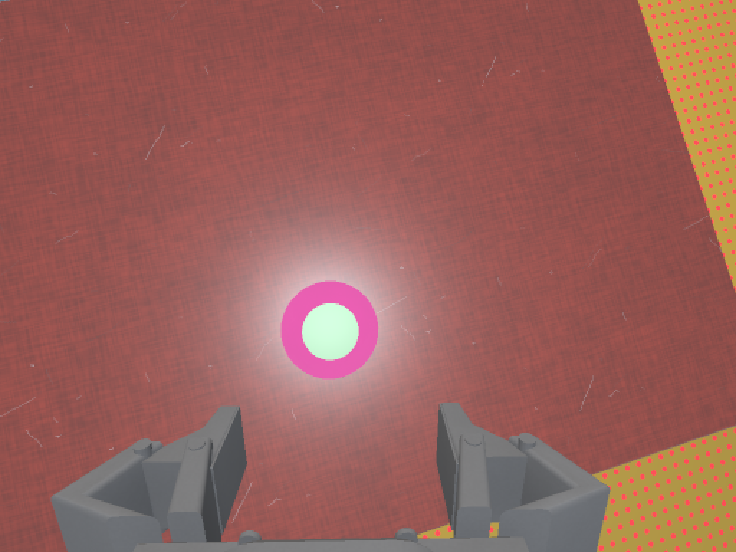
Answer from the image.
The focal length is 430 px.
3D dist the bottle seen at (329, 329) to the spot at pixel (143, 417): 212 mm
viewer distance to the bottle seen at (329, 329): 226 mm
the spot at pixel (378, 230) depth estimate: 371 mm
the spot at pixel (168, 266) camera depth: 351 mm
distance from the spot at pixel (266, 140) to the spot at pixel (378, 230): 125 mm
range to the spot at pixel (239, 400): 346 mm
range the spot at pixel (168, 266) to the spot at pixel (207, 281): 34 mm
